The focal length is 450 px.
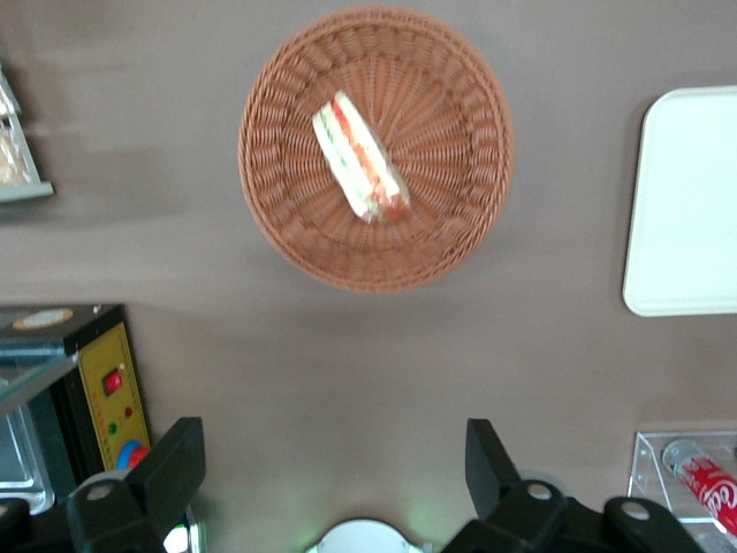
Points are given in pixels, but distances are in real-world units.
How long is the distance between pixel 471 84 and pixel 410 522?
0.61 meters

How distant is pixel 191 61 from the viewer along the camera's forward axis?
0.50 m

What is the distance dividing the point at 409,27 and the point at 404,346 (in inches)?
14.63

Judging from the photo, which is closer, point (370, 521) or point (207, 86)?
point (207, 86)

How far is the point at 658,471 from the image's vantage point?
0.63 m

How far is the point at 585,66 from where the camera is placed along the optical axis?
0.49m

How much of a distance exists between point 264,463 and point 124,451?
187 mm

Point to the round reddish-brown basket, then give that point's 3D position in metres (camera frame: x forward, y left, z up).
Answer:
[266, 173], at (0.503, 0.119, 0.123)

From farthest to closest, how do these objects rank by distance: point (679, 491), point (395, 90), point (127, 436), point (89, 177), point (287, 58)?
1. point (679, 491)
2. point (127, 436)
3. point (89, 177)
4. point (395, 90)
5. point (287, 58)

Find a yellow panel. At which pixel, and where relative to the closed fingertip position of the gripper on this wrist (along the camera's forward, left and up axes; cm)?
(109, 403), offset (38.1, 30.9, -9.6)

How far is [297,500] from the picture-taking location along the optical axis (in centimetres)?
67.2

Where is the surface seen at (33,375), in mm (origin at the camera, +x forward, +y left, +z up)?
(440, 335, -92)

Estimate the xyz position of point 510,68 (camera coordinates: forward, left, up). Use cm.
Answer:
(49.5, -15.5, 23.8)

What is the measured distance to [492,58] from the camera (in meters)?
0.49

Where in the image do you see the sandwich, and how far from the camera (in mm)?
[361, 159], 428 mm

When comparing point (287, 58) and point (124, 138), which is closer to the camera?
point (287, 58)

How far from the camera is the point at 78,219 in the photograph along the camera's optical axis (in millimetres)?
558

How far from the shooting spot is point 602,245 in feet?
1.80

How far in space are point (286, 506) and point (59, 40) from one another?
0.67 m

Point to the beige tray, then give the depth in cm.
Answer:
[685,202], 53.0 cm

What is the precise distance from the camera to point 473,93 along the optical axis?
468 mm
